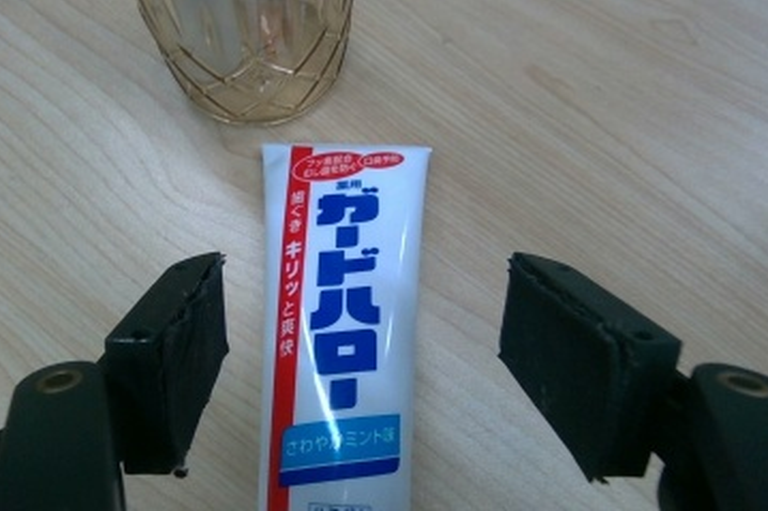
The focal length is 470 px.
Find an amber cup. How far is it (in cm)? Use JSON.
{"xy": [247, 50], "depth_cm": 14.6}
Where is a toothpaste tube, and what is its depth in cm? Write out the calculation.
Location: (343, 319)
Edges: (267, 326), (414, 329)
Apparent size = sqrt((414 - 267)^2 + (329 - 326)^2) = 147 px
True size: about 4.3 cm
Depth = focal length * true size / apparent size = 470 * 4.3 / 147 = 13.7 cm
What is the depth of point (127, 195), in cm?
17.2
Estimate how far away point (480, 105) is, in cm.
18.5
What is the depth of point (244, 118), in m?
0.176
